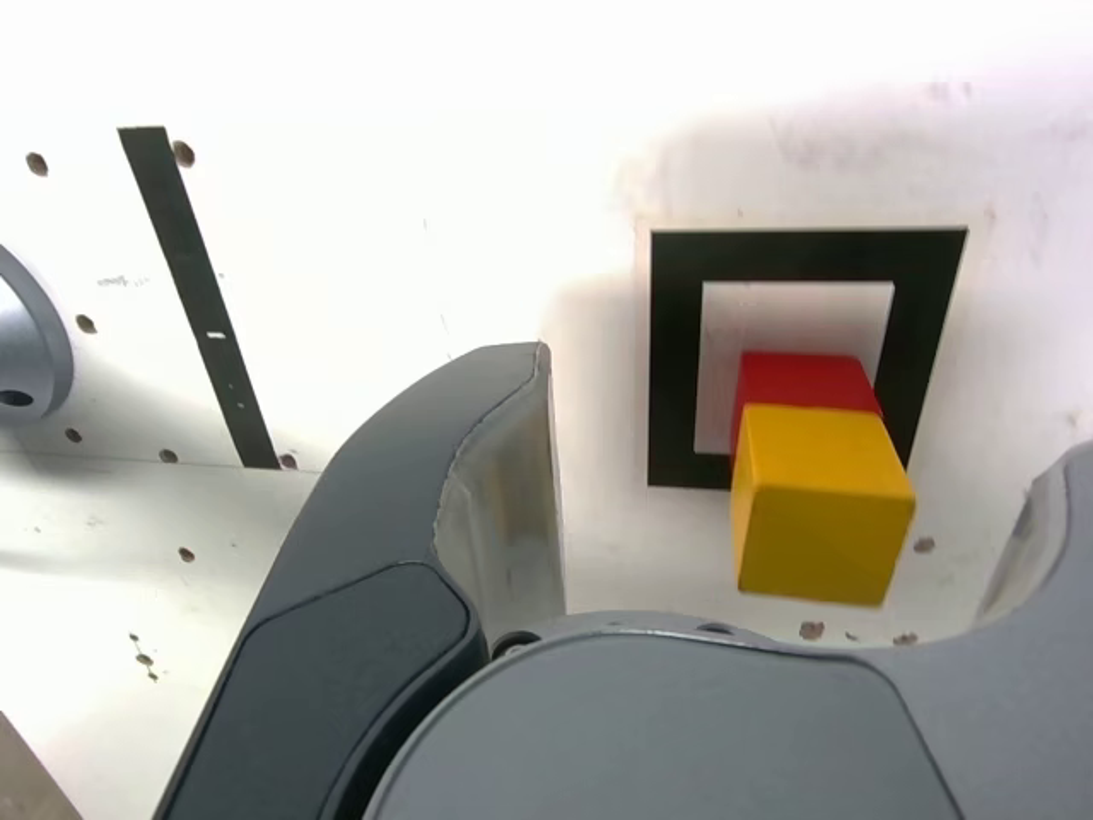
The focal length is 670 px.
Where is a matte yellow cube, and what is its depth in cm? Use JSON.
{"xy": [822, 503], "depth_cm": 17.2}
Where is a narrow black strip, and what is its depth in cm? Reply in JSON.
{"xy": [146, 146], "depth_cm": 24.0}
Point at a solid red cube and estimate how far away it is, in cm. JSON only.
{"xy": [794, 380], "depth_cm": 21.9}
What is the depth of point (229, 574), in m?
0.36
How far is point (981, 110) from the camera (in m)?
0.19
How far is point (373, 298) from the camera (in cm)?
25.5
